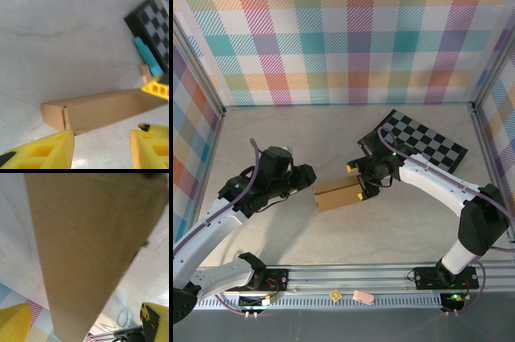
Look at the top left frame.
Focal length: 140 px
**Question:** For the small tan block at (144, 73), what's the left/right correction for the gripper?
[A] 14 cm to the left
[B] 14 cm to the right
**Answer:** B

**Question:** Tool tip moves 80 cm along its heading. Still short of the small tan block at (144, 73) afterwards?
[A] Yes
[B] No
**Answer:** B

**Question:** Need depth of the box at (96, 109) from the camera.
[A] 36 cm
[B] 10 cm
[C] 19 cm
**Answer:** C

